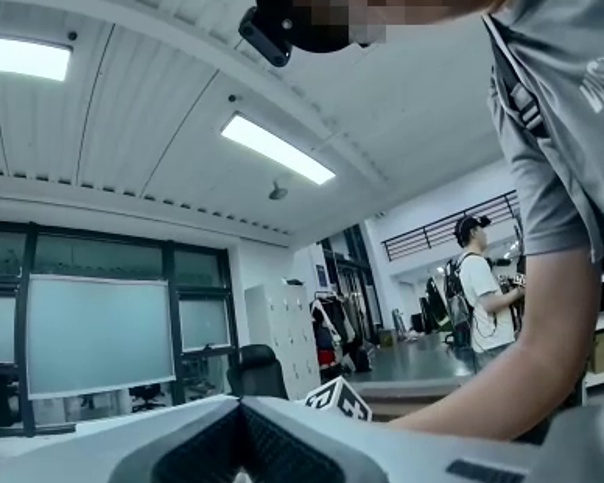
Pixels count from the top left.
### what is distance between the spot at pixel 161,176 and the spot at pixel 162,379
(Unit: cm) Reply in plain English.
Looks like 238cm.

### Along the viewing direction, how far away is the spot at pixel 162,379 in cm? Reply in plain English.
The spot at pixel 162,379 sits about 213cm away.

### Given the spot at pixel 159,323 and the spot at pixel 284,259, return the one closer to the camera. Reply in plain English.
That would be the spot at pixel 159,323.

### Determine the distance from the spot at pixel 377,259 to the spot at pixel 284,259. (Unit: cm) Reply in plain English.
Close to 263cm.

### what is distance of the spot at pixel 377,259 to the camera
(Unit: cm) Reply in plain English.
About 578cm.

### Depth of the spot at pixel 158,251 from the viewer in cm? Reply in plain English.
About 282cm.

